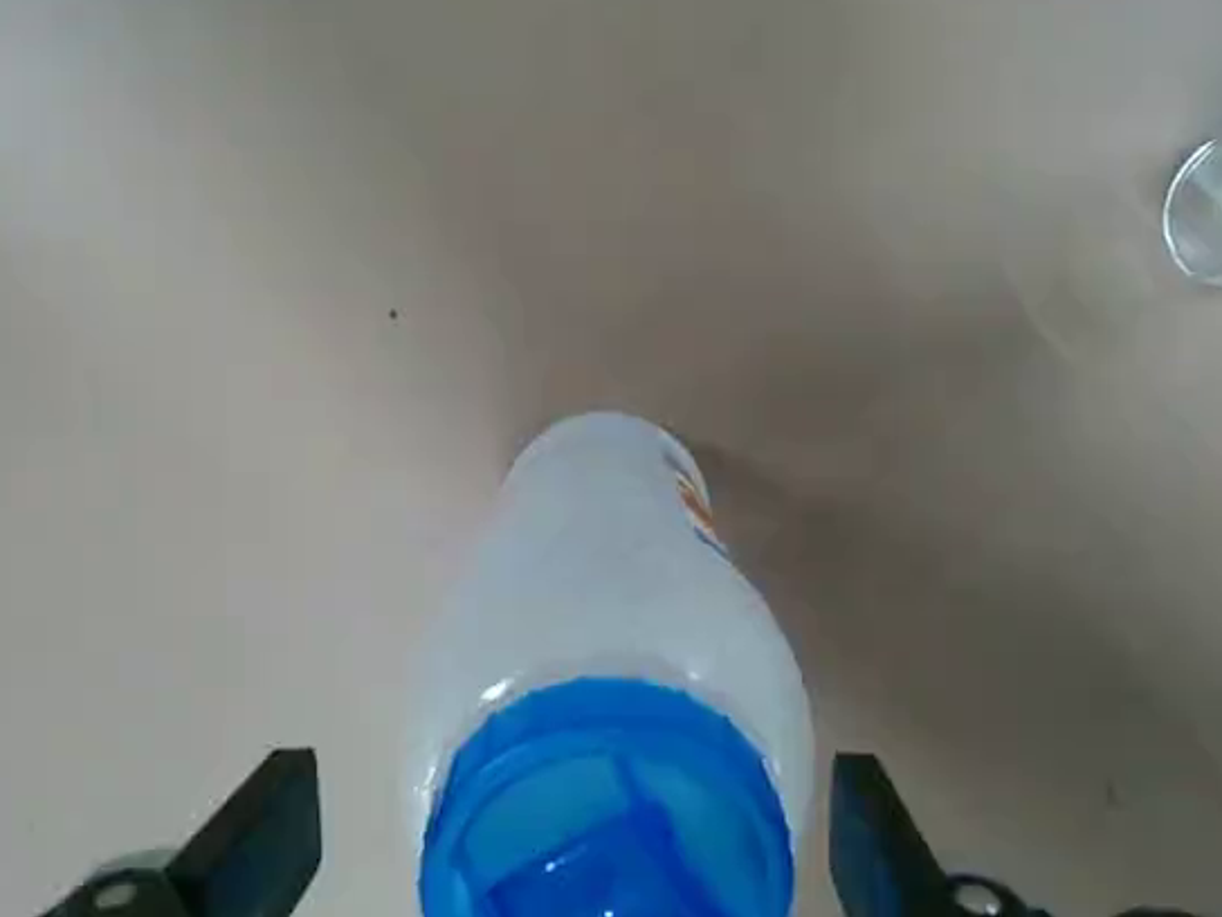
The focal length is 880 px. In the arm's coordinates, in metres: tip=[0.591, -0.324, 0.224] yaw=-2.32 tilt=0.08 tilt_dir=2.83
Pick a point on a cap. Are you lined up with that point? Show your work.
Cap: pixel (607, 855)
Spot straight below the gripper: (580, 767)
Error right in the picture: about 0.005 m
Error up in the picture: about 0.010 m (as if seen from straight overhead; perspective puts the point's pixel below the landing spot)
Picture right, in the arm's axes = (cos(yaw), sin(yaw)) = (cos(-2.32), sin(-2.32)) = (-0.681, -0.732)
Picture up, in the arm's axes = (-sin(yaw), cos(yaw)) = (0.732, -0.681)
Move = error right * picture right + error up * picture up = 0.005 * (-0.681, -0.732) + 0.010 * (0.732, -0.681) = (0.004, -0.010) m
New position = tip + move = (0.591, -0.324) + (0.004, -0.010) = (0.595, -0.334) m
Length of the move = sqrt(0.004^2 + (-0.010)^2) = 0.011 m
Lined up (within 0.02 m)? 0.011 < 0.02, so yes
